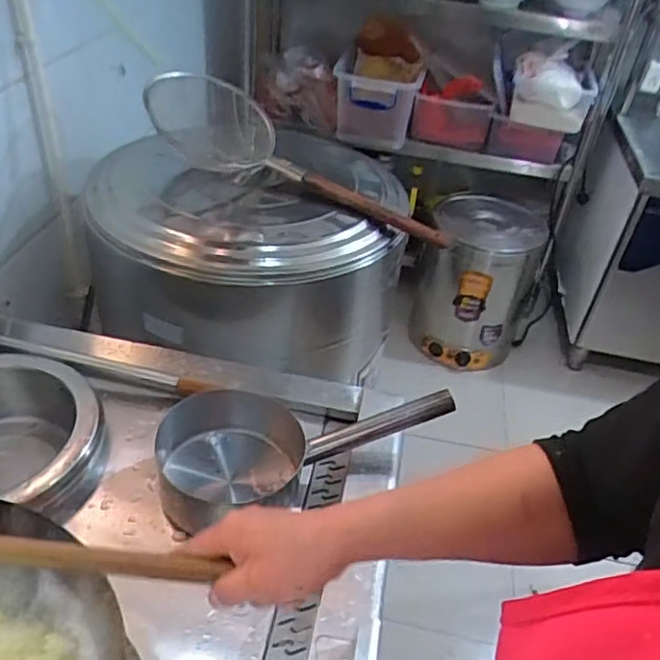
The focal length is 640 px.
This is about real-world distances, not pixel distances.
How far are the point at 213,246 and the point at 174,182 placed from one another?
0.184 m

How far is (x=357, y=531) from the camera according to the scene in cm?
47.0

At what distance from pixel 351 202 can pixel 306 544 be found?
0.768 metres

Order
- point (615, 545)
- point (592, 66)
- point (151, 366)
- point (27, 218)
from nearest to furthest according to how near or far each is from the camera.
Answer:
point (615, 545), point (151, 366), point (27, 218), point (592, 66)

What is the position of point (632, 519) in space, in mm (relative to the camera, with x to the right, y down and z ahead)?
(220, 138, 463)

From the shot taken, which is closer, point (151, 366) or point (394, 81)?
point (151, 366)

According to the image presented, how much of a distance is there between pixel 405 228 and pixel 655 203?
79.9 cm

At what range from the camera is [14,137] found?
1141 mm

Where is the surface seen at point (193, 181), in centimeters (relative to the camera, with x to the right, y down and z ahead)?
(-24.0, -26.2, 112.1)

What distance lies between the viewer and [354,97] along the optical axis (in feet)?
5.822

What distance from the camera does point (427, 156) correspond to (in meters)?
1.929

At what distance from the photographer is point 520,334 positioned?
6.743ft

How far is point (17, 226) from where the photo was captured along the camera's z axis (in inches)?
48.29

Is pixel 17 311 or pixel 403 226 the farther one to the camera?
pixel 17 311

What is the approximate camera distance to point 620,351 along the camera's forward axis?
1896 millimetres

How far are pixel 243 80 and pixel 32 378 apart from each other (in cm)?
194.5

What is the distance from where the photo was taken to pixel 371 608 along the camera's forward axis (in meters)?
0.657

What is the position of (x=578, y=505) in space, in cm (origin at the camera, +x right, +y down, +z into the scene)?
(18.4, 13.0, 47.0)

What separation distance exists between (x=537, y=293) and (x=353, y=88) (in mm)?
850

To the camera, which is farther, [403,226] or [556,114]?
[556,114]

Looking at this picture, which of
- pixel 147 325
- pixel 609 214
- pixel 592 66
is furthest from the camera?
pixel 609 214

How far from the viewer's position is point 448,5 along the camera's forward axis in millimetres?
1604

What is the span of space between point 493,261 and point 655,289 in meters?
0.445
